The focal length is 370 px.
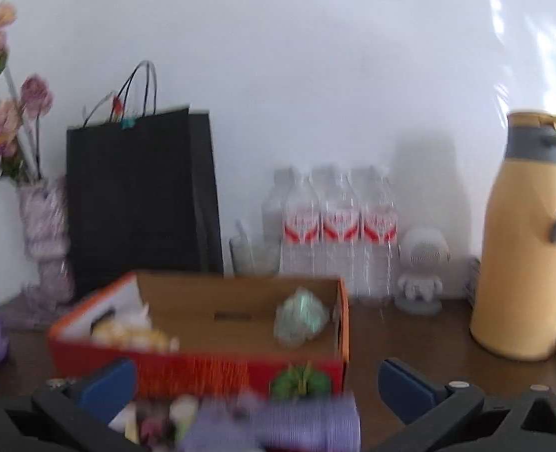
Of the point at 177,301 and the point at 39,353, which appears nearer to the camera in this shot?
the point at 39,353

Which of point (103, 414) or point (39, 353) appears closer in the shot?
point (103, 414)

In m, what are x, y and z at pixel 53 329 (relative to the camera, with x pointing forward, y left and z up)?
(0.348, 0.250, -0.110)

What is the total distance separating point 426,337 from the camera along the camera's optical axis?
45.9cm

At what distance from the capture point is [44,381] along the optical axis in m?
0.354

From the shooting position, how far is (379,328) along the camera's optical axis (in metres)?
0.492

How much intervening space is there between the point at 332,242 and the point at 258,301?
0.474 feet

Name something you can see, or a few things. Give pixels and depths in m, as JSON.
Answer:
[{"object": "yellow flask", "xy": [528, 237], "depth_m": 0.363}, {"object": "purple cloth", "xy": [308, 422], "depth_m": 0.247}, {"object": "orange cardboard box", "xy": [203, 370], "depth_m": 0.311}]

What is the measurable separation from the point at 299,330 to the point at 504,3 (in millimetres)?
659

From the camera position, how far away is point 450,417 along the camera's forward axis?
0.221ft

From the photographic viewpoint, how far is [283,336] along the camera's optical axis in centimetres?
44.9

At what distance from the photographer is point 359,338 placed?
46.8 cm

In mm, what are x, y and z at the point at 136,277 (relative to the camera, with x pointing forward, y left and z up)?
(542, 218, -77)

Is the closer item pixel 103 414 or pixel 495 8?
pixel 103 414

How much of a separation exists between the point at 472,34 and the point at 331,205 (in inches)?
15.63

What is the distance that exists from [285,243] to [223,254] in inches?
5.11

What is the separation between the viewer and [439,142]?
21.96 inches

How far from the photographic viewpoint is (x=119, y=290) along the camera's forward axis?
494 mm
